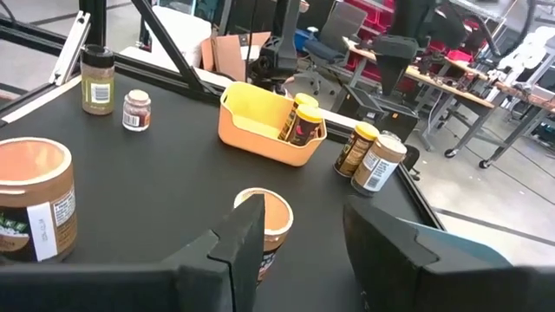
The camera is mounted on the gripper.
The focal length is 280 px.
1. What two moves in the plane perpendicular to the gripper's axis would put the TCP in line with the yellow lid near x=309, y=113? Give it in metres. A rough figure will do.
right by 0.04 m, down by 0.05 m
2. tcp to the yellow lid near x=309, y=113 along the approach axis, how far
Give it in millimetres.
408 mm
